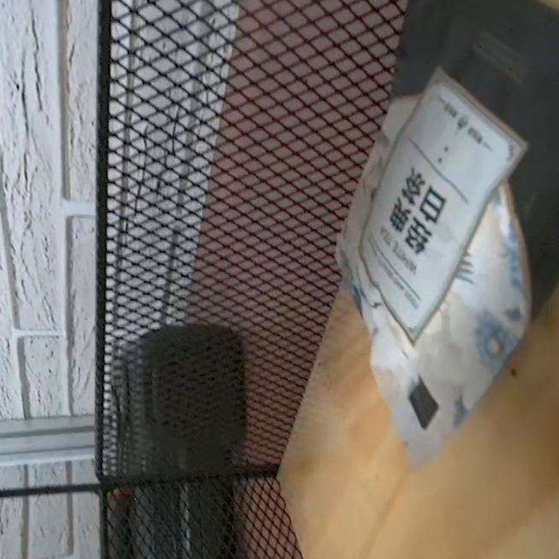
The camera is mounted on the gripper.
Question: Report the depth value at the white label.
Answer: 4.9 in

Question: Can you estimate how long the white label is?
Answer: 2.0 in

